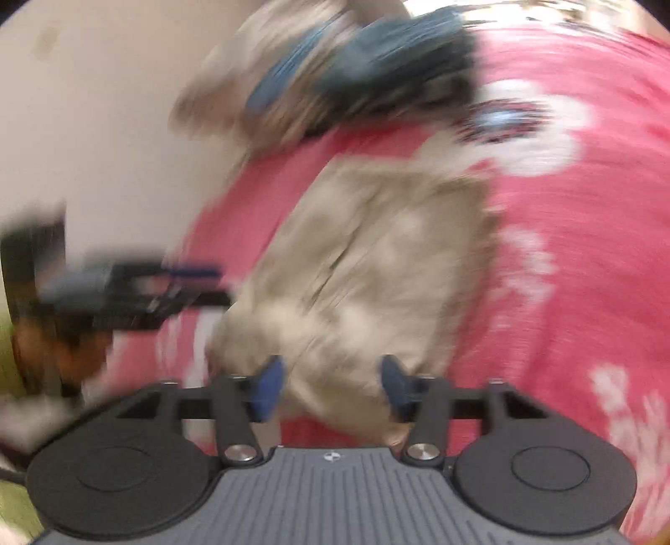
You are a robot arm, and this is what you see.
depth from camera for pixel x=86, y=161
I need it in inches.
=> From where the picture was taken, pixel x=86, y=161 is about 32.1in away.
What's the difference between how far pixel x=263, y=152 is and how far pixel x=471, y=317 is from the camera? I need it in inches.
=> The depth gap between pixel x=471, y=317 and the farther pixel x=263, y=152 is 14.5in.
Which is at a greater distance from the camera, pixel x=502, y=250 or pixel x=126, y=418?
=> Between pixel x=502, y=250 and pixel x=126, y=418, the one lying at greater depth is pixel x=502, y=250.
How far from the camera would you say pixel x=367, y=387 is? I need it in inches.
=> The scene depth at pixel x=367, y=387 is 6.7in.
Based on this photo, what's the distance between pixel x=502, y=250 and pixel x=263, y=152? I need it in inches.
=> distance from pixel x=502, y=250 to pixel x=263, y=152 is roughly 20.4in
